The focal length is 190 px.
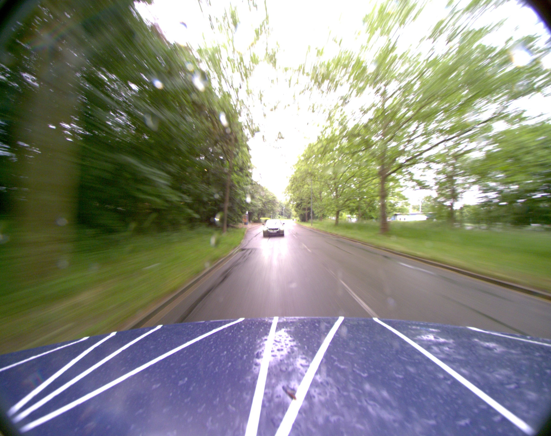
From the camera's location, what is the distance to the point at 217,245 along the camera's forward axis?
32.3 ft

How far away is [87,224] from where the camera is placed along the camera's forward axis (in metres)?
5.94

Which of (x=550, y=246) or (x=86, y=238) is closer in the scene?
(x=86, y=238)

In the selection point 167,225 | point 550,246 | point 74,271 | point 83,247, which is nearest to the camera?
point 74,271

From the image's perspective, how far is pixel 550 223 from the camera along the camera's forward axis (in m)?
19.1

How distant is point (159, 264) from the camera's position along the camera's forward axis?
5858 mm

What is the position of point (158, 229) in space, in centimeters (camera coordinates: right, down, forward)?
(-683, 55, 1118)

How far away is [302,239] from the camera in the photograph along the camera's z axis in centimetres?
1440

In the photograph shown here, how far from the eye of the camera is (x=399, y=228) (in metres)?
13.2

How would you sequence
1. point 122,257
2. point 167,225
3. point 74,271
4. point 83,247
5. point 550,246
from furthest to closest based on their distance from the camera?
point 167,225
point 550,246
point 122,257
point 83,247
point 74,271

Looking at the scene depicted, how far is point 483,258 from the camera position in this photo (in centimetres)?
678

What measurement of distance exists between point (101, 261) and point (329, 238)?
1336 cm

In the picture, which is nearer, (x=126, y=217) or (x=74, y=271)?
(x=74, y=271)

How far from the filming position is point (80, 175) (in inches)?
189

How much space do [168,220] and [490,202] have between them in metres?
35.2

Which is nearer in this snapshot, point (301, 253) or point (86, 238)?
point (86, 238)

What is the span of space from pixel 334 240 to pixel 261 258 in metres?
7.50

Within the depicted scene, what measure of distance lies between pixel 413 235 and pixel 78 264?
15.0 m

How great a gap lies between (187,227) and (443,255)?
14.9 meters

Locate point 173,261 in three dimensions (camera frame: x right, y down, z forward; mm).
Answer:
(-3191, 1290, 6024)

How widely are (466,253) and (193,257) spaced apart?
10212 mm

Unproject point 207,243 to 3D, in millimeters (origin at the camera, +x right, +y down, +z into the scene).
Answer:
(-3338, 1151, 9396)

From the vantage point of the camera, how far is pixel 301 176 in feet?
74.8
